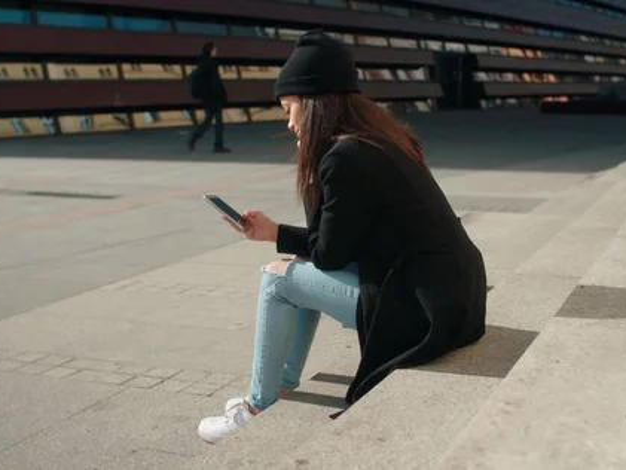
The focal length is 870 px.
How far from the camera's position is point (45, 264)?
623 cm

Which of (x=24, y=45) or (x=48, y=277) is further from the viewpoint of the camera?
(x=24, y=45)

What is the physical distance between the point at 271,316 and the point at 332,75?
2.83 feet

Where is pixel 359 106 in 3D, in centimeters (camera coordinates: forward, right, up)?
(290, 15, 43)

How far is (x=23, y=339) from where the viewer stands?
174 inches

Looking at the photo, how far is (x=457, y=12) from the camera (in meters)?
40.5

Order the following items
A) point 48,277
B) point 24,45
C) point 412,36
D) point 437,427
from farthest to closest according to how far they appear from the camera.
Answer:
point 412,36, point 24,45, point 48,277, point 437,427

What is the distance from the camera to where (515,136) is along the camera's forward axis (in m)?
19.9

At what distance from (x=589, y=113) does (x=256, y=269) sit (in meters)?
27.5

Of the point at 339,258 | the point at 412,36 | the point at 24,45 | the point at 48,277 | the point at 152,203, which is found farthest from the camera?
the point at 412,36

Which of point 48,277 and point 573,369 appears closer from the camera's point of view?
point 573,369

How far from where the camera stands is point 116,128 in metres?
23.4

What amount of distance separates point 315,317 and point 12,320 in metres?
2.29

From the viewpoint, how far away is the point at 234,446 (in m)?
2.62

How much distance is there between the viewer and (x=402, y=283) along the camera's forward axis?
2.78 metres

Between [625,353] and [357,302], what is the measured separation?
88 cm

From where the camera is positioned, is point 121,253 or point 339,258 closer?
point 339,258

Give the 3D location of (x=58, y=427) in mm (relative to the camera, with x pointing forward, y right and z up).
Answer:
(3263, -939, -712)

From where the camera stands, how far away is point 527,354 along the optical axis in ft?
8.94

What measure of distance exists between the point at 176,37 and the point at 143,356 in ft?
72.2

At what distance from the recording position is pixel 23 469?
291cm

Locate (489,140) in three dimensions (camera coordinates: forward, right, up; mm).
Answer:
(18441, 3781, 2018)

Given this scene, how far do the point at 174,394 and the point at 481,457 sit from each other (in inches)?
73.0
